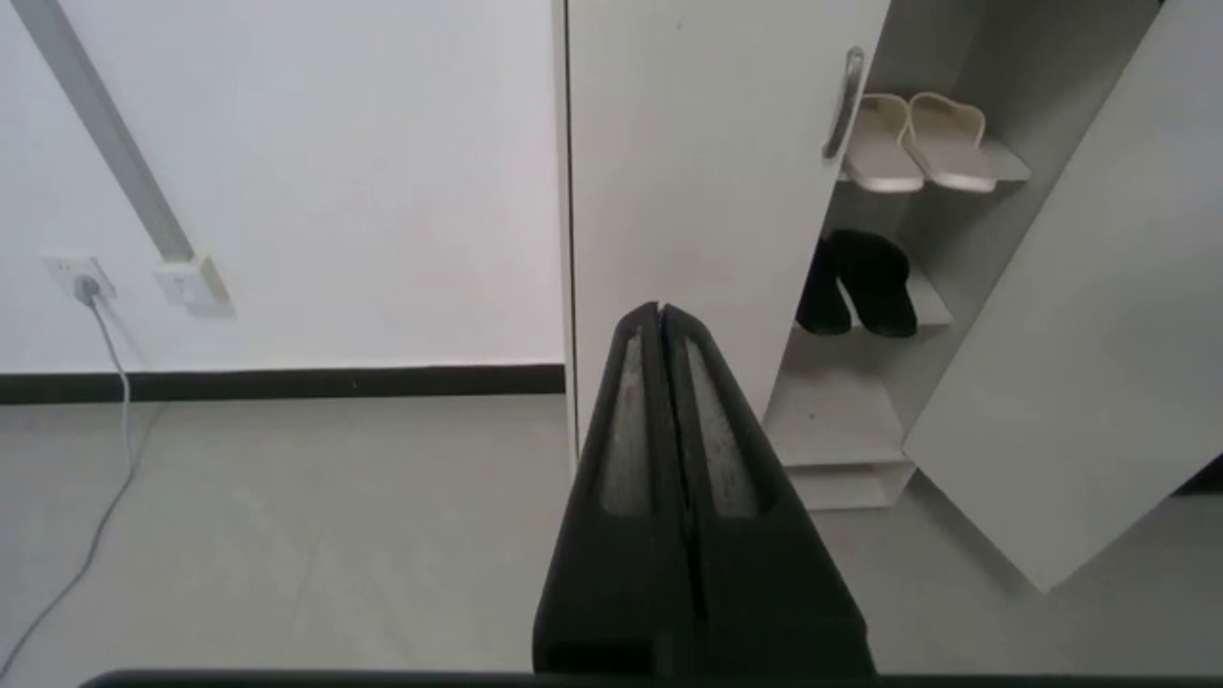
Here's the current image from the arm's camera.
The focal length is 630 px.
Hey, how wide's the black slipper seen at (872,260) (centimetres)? Something like 9.3 cm.
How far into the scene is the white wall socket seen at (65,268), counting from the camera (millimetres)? It's 1026 mm away.
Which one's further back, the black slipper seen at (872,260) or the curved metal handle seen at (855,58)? The black slipper is further.
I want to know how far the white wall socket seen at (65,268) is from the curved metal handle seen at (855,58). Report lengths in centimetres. About 122.2 cm, straight-line.
